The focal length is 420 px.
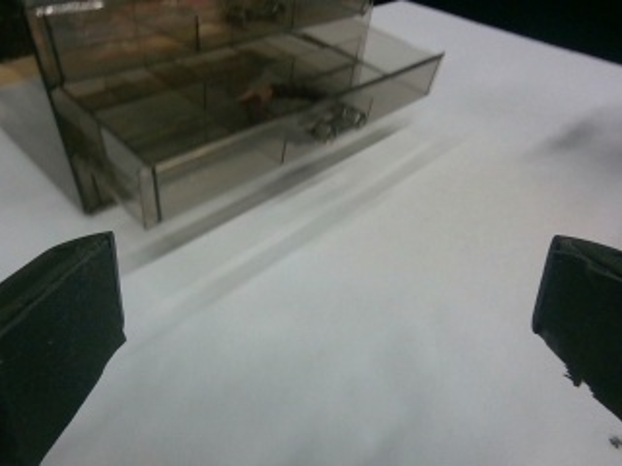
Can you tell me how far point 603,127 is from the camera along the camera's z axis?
1.245 feet

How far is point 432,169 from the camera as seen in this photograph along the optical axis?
29.8 centimetres

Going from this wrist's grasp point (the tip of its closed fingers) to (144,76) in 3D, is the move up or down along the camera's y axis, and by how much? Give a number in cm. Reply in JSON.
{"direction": "up", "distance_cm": 8.6}

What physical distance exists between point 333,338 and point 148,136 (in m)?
0.144

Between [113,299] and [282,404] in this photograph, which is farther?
[282,404]

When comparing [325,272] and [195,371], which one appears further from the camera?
[325,272]

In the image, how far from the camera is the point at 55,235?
0.210m

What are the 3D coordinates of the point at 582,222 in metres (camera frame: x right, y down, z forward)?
(0.170, -0.007, 0.273)

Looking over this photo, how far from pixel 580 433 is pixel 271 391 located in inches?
4.78

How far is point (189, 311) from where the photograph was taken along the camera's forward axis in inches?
7.38

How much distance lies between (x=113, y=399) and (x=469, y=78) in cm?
42.3

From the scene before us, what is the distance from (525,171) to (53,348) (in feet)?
1.046

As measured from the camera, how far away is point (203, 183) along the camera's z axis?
182 millimetres

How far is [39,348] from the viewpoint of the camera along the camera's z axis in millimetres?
61

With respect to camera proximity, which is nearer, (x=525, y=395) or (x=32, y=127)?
(x=525, y=395)

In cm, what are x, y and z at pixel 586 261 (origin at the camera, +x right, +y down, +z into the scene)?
(4.8, 0.5, 7.6)

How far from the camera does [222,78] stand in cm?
24.3

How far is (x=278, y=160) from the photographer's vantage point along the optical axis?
0.706 feet

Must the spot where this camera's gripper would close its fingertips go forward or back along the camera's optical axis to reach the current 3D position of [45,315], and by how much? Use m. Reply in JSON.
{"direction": "back", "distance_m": 0.052}

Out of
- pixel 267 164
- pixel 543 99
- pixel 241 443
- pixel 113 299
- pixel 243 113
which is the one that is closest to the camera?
pixel 113 299

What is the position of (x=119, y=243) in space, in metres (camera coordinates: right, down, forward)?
(-0.099, 0.005, 0.212)

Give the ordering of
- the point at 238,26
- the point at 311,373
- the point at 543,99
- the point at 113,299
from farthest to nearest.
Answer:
1. the point at 543,99
2. the point at 238,26
3. the point at 311,373
4. the point at 113,299

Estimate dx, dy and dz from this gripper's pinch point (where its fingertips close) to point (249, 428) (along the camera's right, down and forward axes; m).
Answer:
(-0.026, 0.064, 0.040)

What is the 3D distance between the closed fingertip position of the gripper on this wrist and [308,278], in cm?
9.8

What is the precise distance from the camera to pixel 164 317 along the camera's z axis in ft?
0.602

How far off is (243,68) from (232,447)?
20.4cm

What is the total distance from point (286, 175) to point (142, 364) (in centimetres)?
14.8
